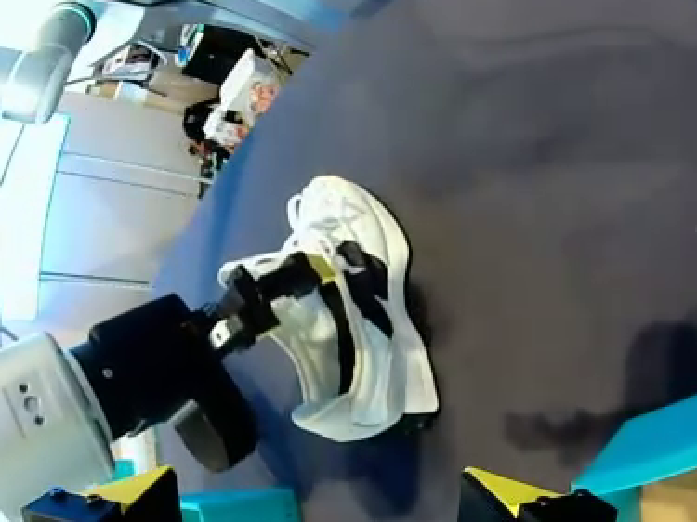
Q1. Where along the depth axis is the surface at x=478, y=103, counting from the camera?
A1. Looks like 35.5 centimetres.

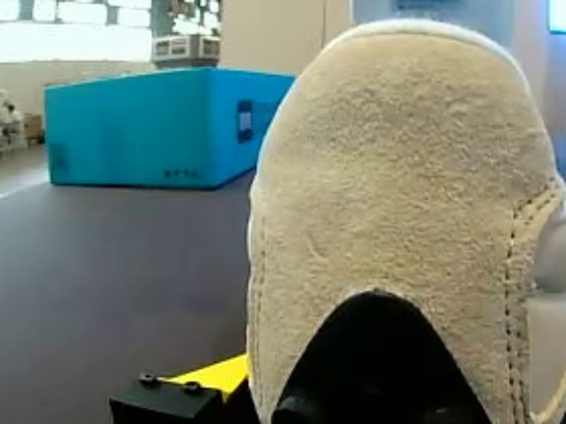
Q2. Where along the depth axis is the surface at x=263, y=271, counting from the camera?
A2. Looks like 8.6 centimetres.

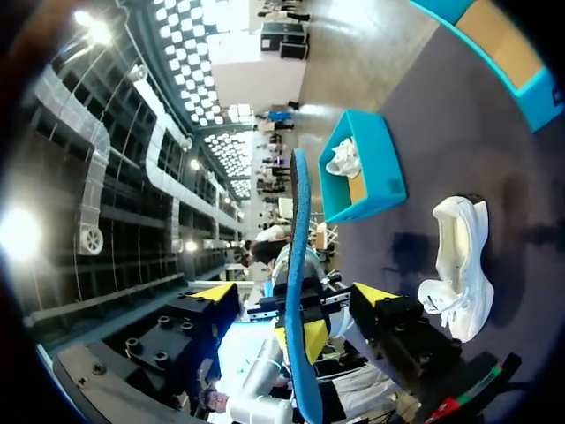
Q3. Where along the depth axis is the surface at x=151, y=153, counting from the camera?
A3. Looks like 391.5 centimetres.

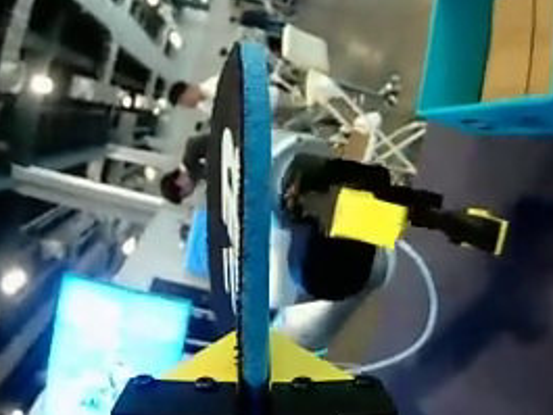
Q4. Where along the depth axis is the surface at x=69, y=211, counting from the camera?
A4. Looks like 721.5 centimetres.

